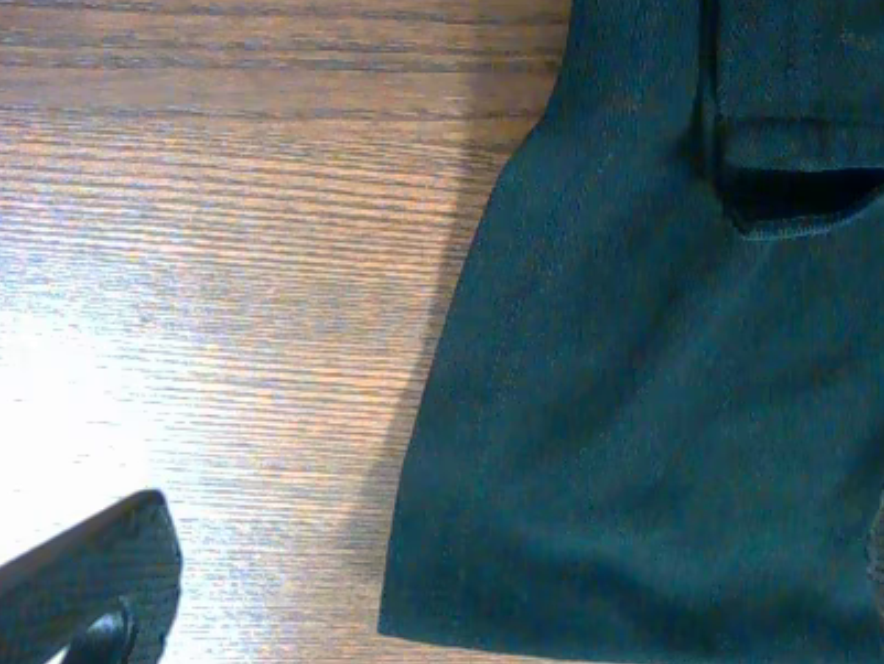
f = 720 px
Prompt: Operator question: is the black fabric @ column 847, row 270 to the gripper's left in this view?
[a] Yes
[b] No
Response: [b] No

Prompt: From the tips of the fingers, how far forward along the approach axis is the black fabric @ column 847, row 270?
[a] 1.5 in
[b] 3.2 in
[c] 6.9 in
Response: [b] 3.2 in

